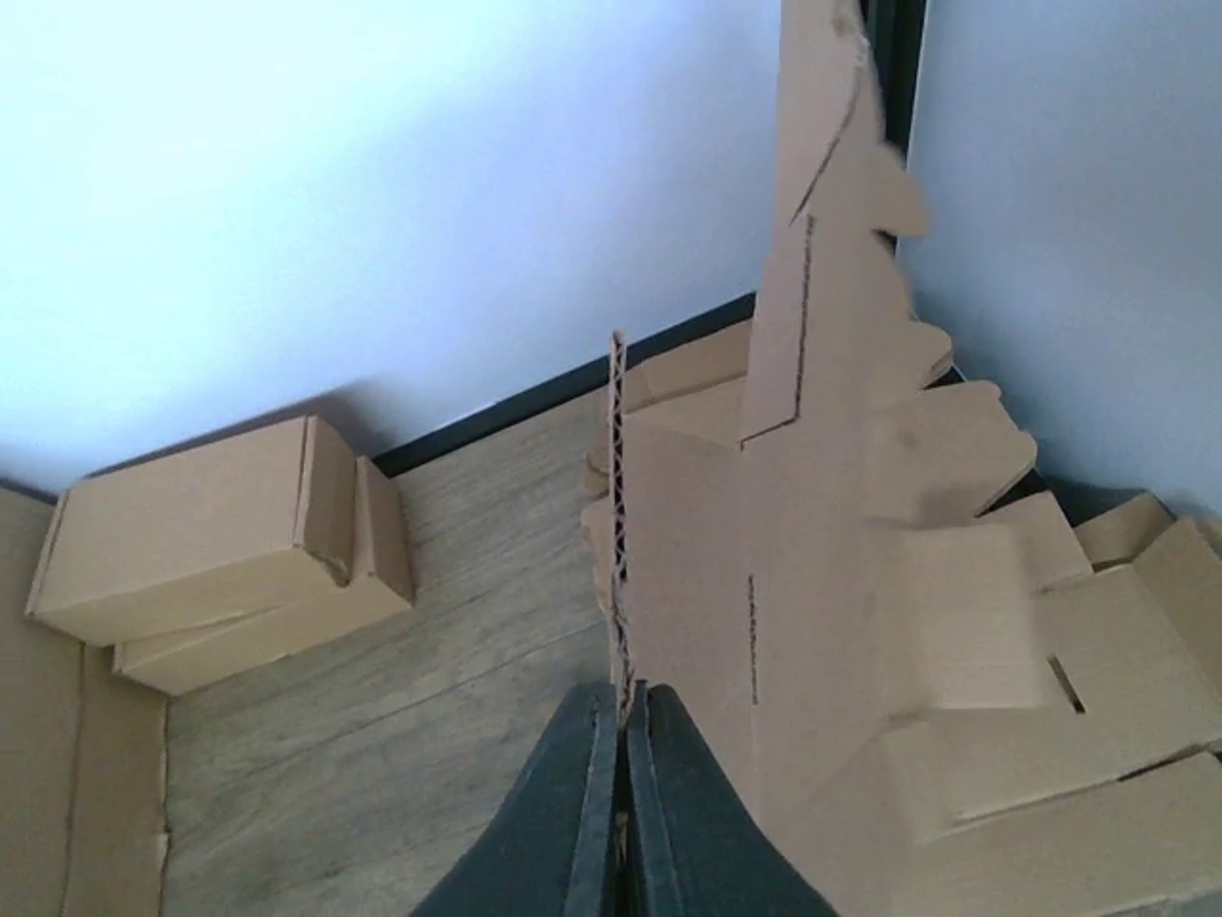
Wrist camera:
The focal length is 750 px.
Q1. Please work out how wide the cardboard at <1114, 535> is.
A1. ~2.6 cm

